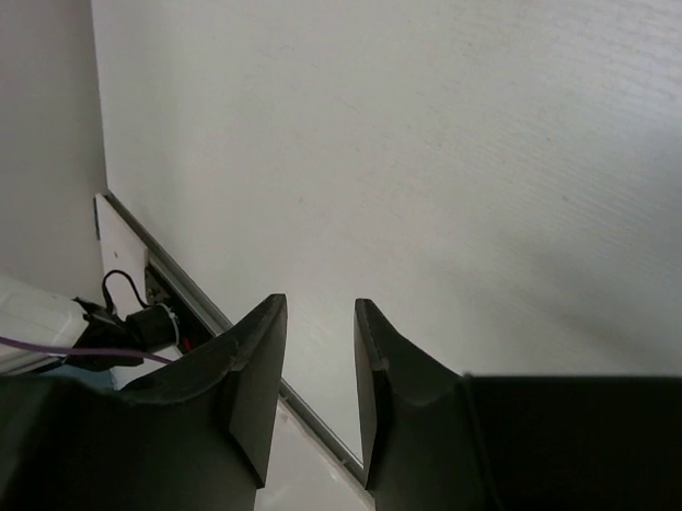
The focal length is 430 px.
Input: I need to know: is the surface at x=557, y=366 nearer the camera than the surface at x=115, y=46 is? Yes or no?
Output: Yes
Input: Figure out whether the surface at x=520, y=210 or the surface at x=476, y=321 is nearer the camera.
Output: The surface at x=520, y=210
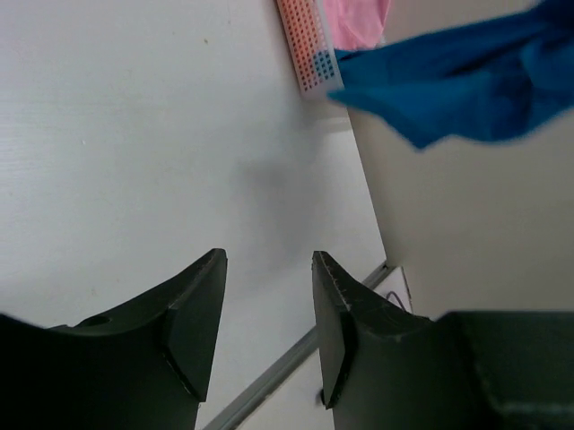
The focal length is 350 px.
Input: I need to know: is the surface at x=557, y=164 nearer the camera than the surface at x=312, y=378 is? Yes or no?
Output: No
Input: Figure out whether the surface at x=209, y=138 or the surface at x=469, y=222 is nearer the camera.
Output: The surface at x=209, y=138
